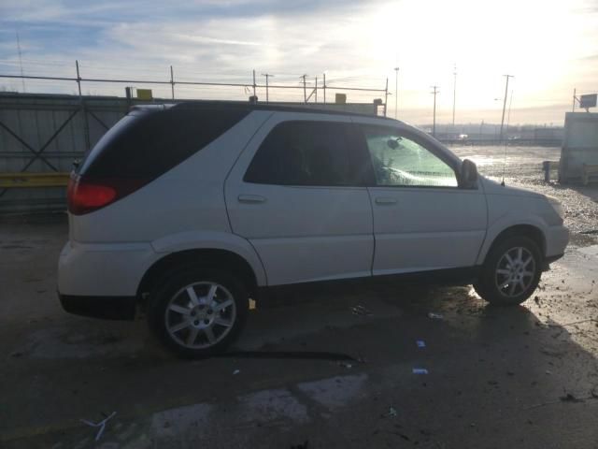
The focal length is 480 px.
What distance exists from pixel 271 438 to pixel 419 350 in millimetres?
1714

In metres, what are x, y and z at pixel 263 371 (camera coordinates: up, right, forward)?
(-1.12, -0.27, 3.69)

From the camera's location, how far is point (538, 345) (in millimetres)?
4199

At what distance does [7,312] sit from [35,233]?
4352 millimetres

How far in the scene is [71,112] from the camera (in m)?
10.5

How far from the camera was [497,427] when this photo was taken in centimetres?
302

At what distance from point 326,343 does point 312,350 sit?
176 millimetres

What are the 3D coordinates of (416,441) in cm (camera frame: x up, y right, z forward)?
(-129, 70, 287)

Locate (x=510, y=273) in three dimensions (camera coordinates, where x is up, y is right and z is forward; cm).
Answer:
(-51, 219, 501)

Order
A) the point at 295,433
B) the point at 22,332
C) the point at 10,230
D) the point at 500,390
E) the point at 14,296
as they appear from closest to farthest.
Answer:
1. the point at 295,433
2. the point at 500,390
3. the point at 22,332
4. the point at 14,296
5. the point at 10,230

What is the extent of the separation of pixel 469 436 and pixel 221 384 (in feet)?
5.54

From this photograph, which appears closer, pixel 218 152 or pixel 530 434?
pixel 530 434

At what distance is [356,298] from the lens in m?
5.34

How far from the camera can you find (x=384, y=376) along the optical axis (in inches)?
143

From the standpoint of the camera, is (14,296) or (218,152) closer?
(218,152)

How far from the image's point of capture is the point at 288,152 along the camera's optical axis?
399 cm

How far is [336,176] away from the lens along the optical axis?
13.5 feet

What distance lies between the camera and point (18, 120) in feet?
33.3

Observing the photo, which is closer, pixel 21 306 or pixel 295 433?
pixel 295 433

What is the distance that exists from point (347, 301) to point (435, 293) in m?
1.10

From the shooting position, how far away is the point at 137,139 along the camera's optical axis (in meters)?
3.57

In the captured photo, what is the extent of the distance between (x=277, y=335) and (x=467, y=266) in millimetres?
2017

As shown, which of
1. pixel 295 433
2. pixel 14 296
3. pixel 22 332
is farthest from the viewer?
pixel 14 296
